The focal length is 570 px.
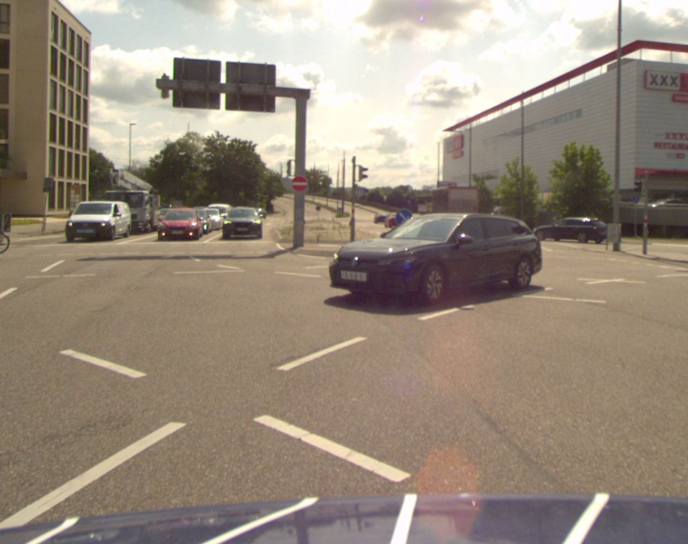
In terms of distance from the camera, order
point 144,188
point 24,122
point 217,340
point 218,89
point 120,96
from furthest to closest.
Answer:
point 120,96 → point 24,122 → point 144,188 → point 218,89 → point 217,340

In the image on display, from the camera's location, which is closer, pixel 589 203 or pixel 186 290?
pixel 186 290

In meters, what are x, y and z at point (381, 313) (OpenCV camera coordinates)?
(0.66, 0.63, 9.05)

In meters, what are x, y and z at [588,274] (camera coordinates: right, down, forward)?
(6.67, 0.06, 14.64)

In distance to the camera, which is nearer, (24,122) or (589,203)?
(589,203)

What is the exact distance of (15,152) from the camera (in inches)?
2386

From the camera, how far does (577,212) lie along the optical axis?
4487 cm

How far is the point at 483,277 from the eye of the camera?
32.8 feet

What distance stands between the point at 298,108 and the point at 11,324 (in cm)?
1406

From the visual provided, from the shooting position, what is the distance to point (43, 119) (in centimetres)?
6053

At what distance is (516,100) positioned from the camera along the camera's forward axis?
44638 millimetres

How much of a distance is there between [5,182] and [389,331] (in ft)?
210

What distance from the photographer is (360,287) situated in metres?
8.76

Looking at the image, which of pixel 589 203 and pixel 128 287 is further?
pixel 589 203

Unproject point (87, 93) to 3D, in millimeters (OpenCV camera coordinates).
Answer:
(-31146, -22291, 72635)

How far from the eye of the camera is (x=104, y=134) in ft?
223

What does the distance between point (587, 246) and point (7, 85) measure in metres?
59.0

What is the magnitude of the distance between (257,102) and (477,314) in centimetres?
1512

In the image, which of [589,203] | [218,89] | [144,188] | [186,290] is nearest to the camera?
[186,290]

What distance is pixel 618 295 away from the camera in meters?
10.8

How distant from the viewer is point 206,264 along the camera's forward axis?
646 inches

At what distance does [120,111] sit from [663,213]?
63344 mm

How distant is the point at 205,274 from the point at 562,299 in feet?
27.1
